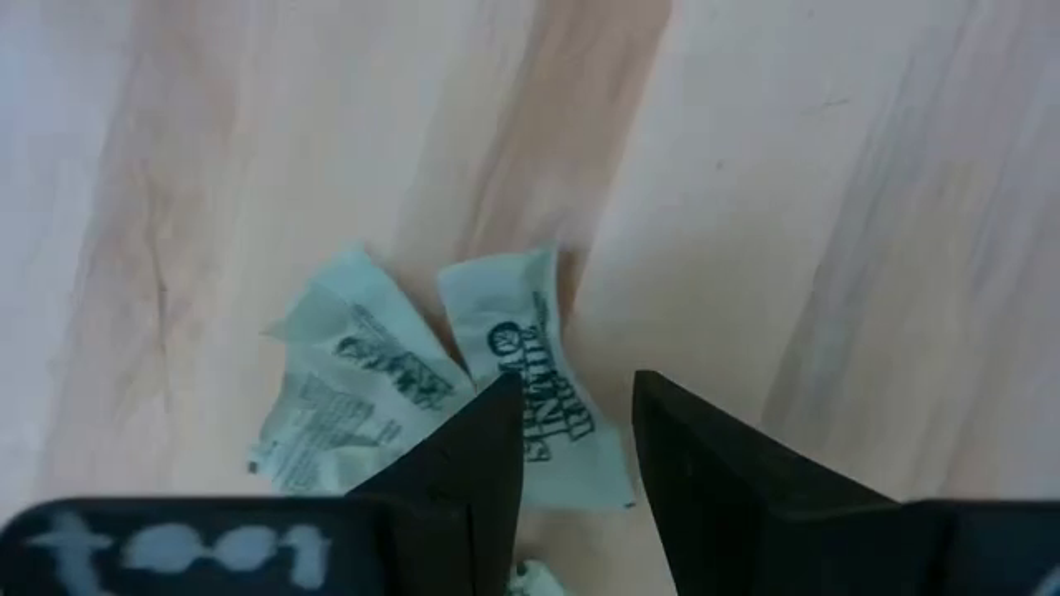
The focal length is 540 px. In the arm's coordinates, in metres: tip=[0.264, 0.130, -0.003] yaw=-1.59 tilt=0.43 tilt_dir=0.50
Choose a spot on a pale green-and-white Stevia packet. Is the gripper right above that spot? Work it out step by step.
Pale green-and-white Stevia packet: at (494, 288)
Going straight down, the gripper lands at: (586, 393)
Offset right in the picture ≈ -0.019 m
Offset up in the picture ≈ 0.023 m
Picture right, in the arm's axes = (cos(yaw), sin(yaw)) = (cos(-1.59), sin(-1.59)) = (-0.019, -1.000)
Picture up, in the arm's axes = (-sin(yaw), cos(yaw)) = (1.000, -0.019)
Move = offset right × picture right + offset up × picture up = -0.019 × (-0.019, -1.000) + 0.023 × (1.000, -0.019) = (0.023, 0.019) m
Target = tip + move = (0.264, 0.130) + (0.023, 0.019) = (0.287, 0.149) m
Length of the move = √(0.023² + 0.019²) = 0.030 m
Lined up (within 0.02 m)? 0.030 ≥ 0.02, so no
